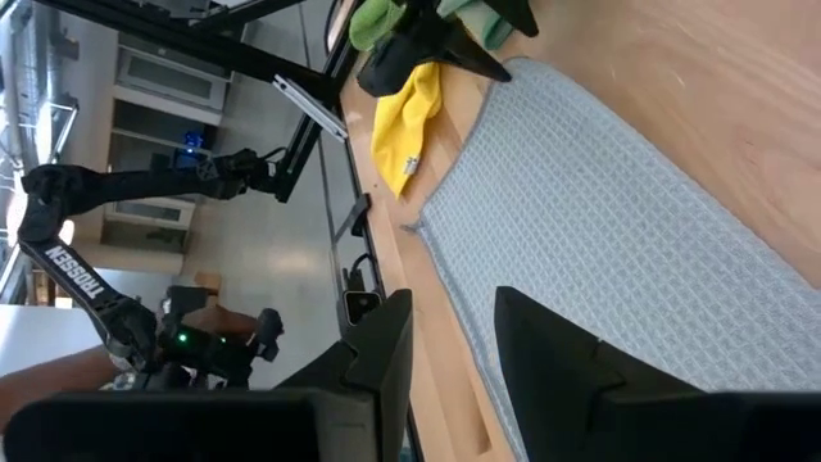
Horizontally, the yellow towel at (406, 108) is offset from the gripper to the left.
Moving straight along its axis, the tool tip reaches the level of the yellow towel after 40.5 cm.
